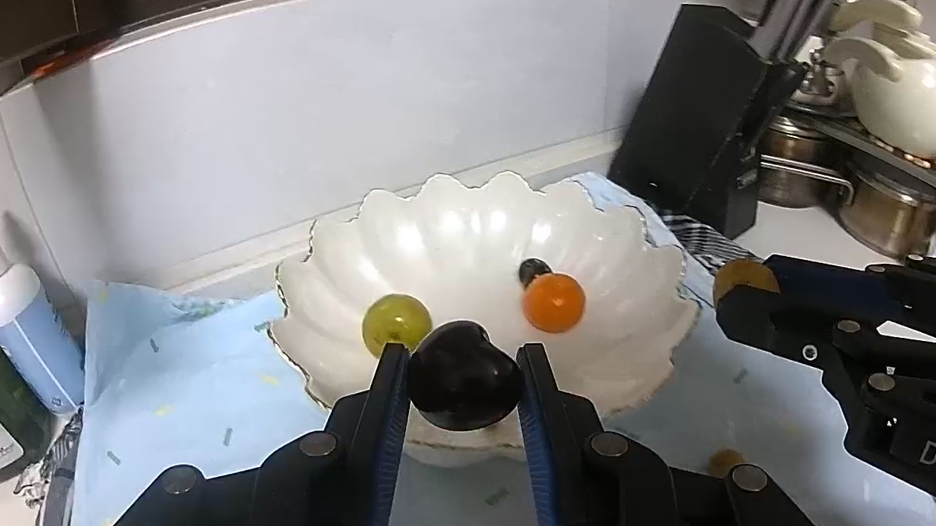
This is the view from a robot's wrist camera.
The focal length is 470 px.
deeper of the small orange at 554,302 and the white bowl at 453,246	The white bowl
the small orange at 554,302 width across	46 millimeters
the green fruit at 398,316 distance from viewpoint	301 millimeters
